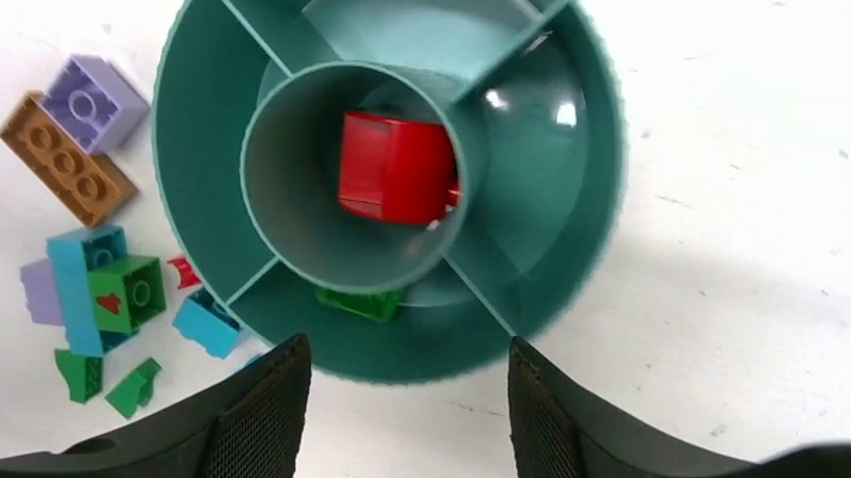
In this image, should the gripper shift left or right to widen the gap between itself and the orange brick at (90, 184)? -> right
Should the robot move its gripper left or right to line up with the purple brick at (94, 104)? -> left
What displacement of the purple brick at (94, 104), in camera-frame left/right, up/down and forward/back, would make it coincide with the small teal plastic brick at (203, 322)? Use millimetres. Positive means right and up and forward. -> (+44, -103, +19)
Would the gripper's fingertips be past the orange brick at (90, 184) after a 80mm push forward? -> No.
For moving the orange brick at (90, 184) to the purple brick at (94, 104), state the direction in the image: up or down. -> up
